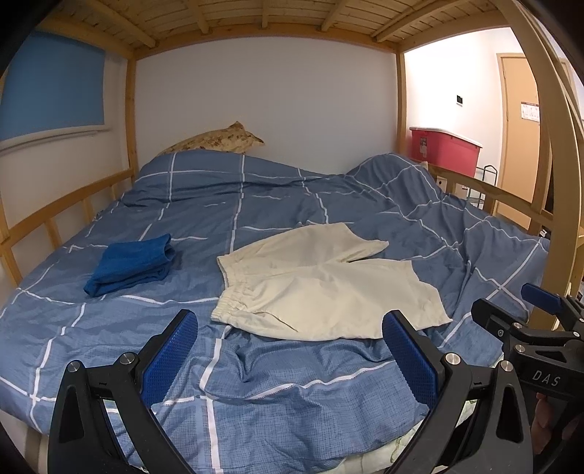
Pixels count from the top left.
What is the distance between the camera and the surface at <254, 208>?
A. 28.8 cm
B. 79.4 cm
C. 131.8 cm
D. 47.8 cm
B. 79.4 cm
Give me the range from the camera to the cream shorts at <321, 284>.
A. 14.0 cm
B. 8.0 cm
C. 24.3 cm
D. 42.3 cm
D. 42.3 cm
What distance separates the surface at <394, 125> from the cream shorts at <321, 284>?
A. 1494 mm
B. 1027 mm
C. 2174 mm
A. 1494 mm
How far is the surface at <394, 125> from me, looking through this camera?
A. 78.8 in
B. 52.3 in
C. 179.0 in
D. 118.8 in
B. 52.3 in
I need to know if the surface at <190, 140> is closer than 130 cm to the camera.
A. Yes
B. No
A. Yes
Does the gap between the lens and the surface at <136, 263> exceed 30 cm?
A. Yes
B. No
A. Yes
